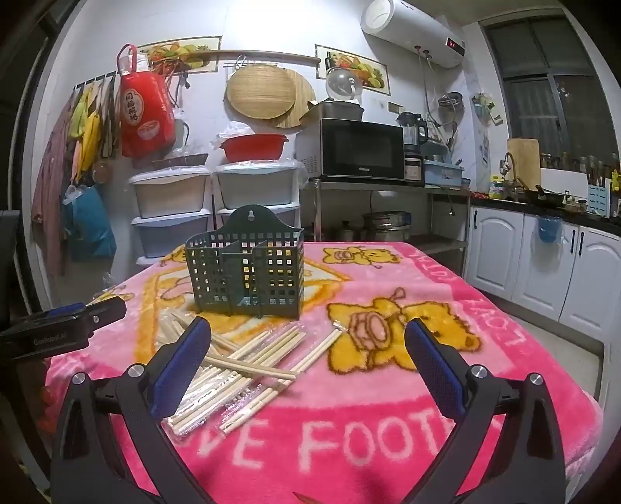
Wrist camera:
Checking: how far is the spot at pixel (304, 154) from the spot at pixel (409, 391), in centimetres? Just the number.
111.5
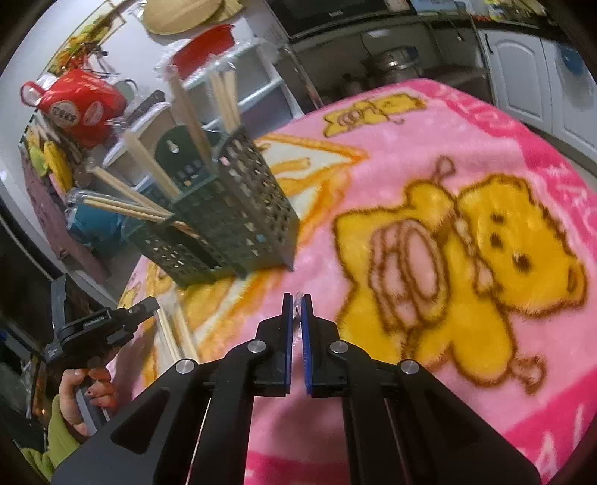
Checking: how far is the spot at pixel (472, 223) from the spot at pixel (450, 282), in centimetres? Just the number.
5.7
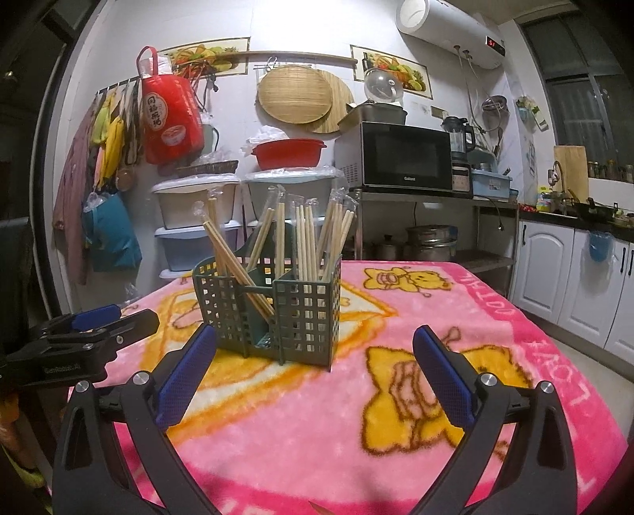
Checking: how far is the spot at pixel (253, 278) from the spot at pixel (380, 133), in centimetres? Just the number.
79.4
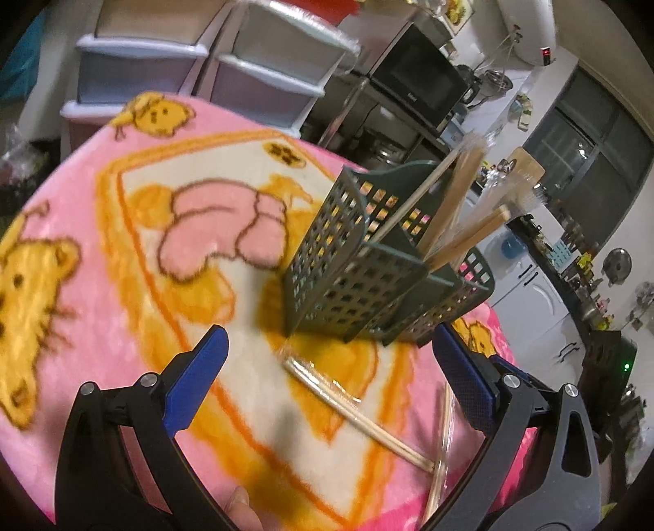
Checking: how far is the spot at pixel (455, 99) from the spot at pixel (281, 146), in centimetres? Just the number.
77.8
